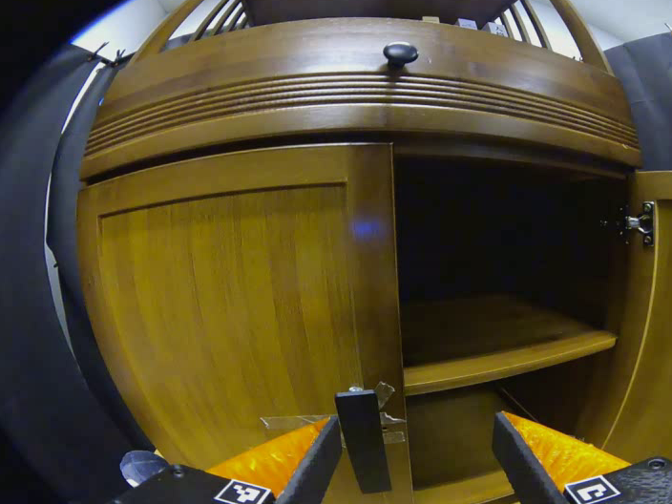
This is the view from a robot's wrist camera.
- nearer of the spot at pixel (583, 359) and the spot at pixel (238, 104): spot at pixel (238, 104)
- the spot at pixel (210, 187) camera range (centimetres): 19.6
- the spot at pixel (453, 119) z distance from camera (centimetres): 19.6
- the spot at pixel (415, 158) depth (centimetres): 21.8
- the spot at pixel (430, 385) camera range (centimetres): 21.4
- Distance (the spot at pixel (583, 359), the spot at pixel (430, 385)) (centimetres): 24.3
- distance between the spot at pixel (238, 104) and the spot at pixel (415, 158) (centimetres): 14.4
